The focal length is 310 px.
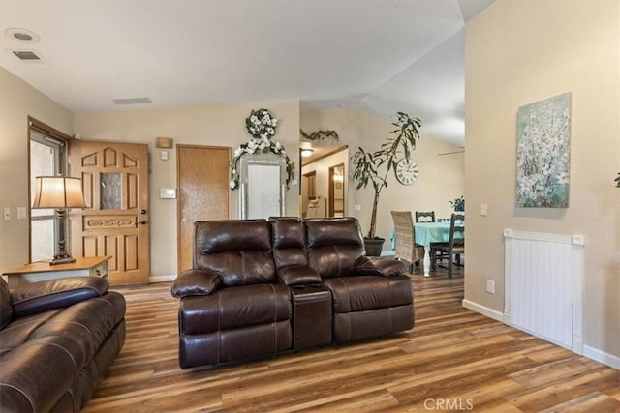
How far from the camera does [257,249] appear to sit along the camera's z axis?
2793 millimetres

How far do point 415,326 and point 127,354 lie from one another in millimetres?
2434

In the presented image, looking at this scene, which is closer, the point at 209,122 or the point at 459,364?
the point at 459,364

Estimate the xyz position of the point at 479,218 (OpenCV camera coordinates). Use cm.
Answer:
(178, 12, 328)

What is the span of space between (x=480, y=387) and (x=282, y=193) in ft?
11.6

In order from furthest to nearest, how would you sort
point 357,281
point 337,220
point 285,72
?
point 285,72 → point 337,220 → point 357,281

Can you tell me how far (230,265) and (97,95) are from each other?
2.84 m

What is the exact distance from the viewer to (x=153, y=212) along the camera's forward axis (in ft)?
15.0

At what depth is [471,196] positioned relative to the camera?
11.1 feet

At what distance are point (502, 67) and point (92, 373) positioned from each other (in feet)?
13.2

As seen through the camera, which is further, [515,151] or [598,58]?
[515,151]

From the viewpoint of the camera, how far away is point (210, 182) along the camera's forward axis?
4816 millimetres

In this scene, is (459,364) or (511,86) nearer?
(459,364)

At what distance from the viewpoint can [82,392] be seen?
5.41 feet

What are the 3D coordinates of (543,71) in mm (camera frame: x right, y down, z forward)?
(1949, -1130, 2598)

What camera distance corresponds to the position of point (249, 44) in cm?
312

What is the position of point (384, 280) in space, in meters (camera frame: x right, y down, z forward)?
(0.63, 0.62, 2.63)

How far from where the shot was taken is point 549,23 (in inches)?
99.7

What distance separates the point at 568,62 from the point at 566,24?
0.29 meters

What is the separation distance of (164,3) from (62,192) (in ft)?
5.96

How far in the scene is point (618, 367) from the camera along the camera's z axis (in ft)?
7.04

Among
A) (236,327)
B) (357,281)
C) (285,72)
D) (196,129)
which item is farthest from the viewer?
(196,129)

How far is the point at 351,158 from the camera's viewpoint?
671cm
